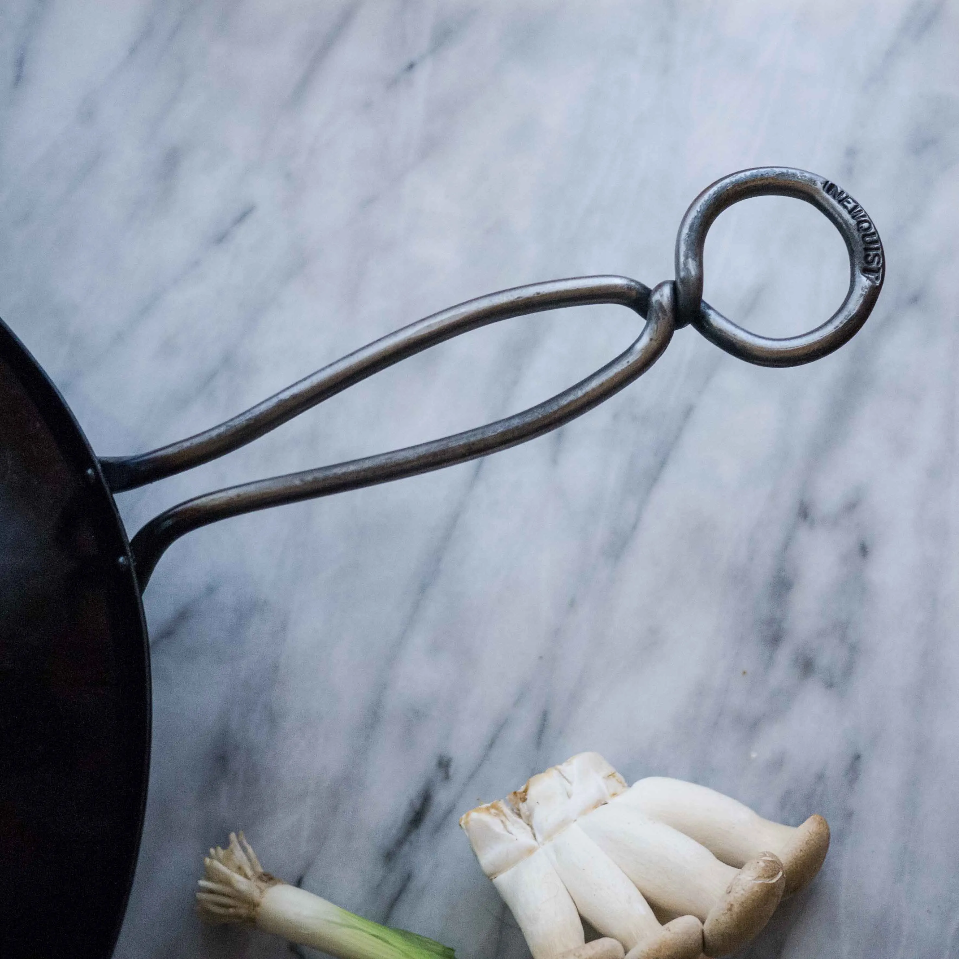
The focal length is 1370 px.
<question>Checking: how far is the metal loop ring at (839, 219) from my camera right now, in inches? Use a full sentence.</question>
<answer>The distance from the camera to the metal loop ring at (839, 219) is 14.8 inches.</answer>
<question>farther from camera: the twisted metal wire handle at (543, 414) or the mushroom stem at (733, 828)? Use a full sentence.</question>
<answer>Of the twisted metal wire handle at (543, 414) and the mushroom stem at (733, 828), the more distant from the viewpoint is the mushroom stem.</answer>
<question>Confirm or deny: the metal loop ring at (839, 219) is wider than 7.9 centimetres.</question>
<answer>No</answer>
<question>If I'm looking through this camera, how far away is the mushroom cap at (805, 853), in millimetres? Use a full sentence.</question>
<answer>Looking through the camera, the mushroom cap at (805, 853) is about 437 millimetres away.</answer>
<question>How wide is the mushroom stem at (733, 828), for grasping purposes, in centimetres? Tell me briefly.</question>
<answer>Measured across, the mushroom stem at (733, 828) comes to 2.0 centimetres.</answer>
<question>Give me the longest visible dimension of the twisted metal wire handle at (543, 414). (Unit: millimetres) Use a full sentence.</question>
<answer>Tip to tip, the twisted metal wire handle at (543, 414) measures about 221 millimetres.</answer>
